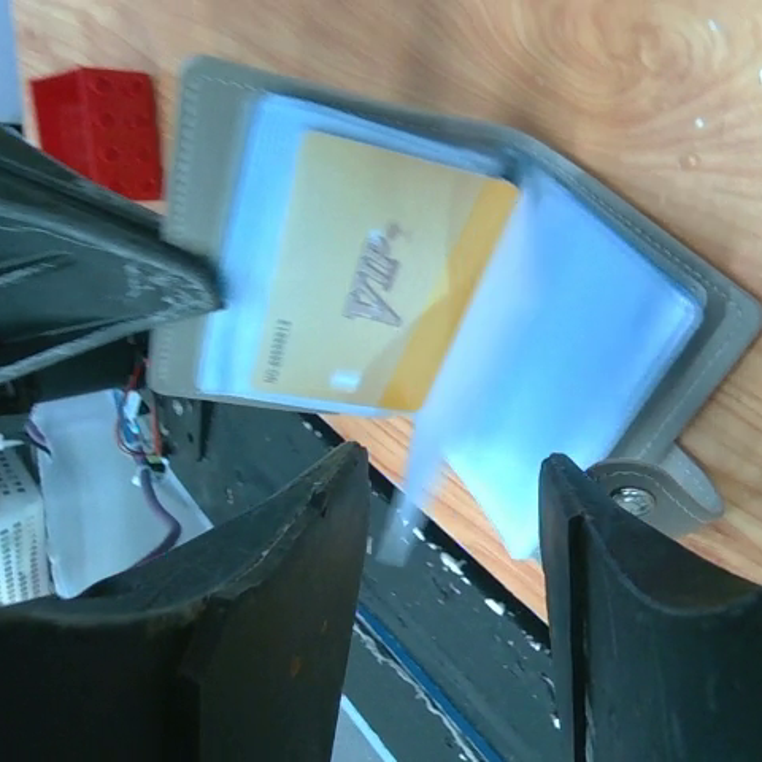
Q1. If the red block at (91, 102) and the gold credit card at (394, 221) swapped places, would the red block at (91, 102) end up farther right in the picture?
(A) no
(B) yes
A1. B

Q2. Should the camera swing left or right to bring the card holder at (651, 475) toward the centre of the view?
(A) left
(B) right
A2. B

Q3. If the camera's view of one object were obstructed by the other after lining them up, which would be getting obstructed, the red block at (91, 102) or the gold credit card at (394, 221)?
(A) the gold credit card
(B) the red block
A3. B

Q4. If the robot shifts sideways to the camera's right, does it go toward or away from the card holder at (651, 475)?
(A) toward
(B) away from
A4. A

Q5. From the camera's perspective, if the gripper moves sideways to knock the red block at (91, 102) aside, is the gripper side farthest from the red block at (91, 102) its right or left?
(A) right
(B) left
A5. A

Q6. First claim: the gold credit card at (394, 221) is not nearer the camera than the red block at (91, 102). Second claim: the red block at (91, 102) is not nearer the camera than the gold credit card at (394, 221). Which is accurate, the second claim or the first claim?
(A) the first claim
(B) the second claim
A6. B

